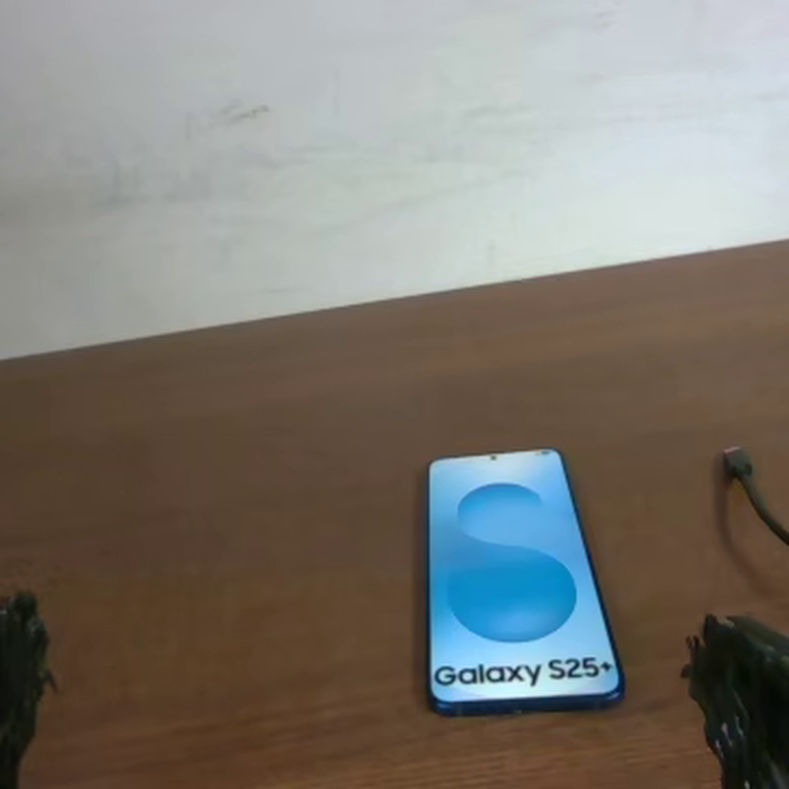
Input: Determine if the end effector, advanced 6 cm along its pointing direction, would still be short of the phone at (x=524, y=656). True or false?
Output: true
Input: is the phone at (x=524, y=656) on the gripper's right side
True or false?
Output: true
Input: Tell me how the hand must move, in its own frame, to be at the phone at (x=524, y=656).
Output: right by 5.8 cm, then down by 14.8 cm, then forward by 14.0 cm
